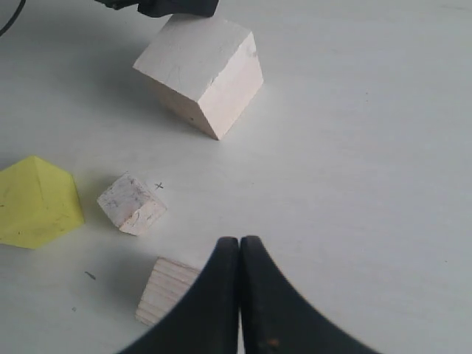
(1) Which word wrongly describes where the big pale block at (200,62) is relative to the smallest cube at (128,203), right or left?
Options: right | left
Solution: left
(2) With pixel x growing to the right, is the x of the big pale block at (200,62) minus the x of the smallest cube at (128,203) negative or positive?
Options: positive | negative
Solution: positive
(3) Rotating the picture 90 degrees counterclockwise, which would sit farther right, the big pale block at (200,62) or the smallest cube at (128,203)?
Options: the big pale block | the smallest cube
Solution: the smallest cube
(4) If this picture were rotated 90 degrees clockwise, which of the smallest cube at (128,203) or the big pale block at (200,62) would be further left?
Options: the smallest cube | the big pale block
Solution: the smallest cube
